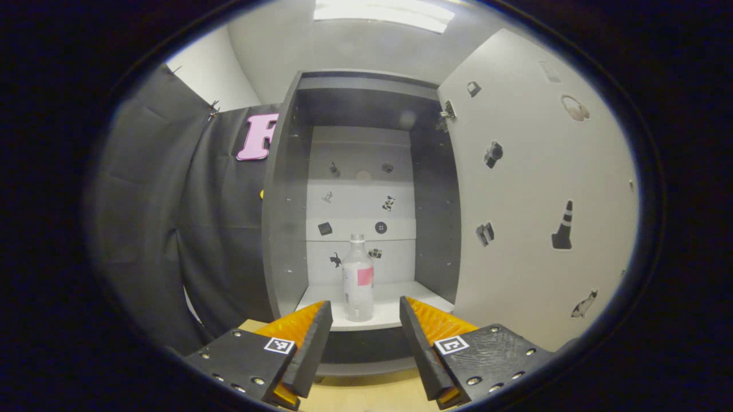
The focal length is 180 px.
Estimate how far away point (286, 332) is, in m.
0.08
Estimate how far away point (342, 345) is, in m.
0.40
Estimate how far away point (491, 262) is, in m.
0.23
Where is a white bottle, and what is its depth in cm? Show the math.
Location: (357, 264)
Edge pixels: (343, 278), (373, 277)
Size in the image = √((373 - 343)² + (278 - 277)²) = 30 px
Real size ≈ 5.3 cm
Distance from the camera = focal length · real size / size in the image = 180 · 5.3 / 30 = 31.8 cm
